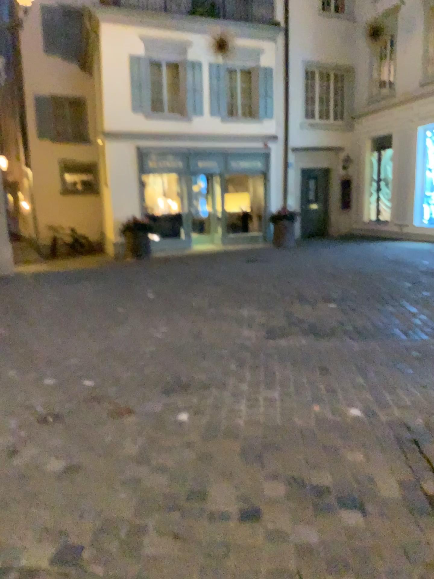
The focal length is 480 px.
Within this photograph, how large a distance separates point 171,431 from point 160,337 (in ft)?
6.53

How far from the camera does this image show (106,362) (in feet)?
12.9

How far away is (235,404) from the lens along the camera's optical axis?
3018 millimetres

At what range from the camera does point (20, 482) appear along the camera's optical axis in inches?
89.2

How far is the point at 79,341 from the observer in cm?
455

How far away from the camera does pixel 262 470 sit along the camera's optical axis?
2295 millimetres

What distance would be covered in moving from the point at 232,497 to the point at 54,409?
142cm

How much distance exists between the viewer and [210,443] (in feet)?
8.38

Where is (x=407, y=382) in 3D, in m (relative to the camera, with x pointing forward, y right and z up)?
(3.32, 1.31, -0.68)

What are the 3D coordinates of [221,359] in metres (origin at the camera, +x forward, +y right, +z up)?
(3.91, 0.04, -0.62)

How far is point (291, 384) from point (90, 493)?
1601 mm

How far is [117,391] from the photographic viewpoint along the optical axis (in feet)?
10.8

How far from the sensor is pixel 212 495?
2129mm

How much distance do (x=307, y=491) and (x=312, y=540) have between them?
0.30m

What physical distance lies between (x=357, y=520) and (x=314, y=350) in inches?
86.1

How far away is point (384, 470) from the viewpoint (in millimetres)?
2271

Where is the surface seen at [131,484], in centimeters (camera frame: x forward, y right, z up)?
(223, -39, -92)
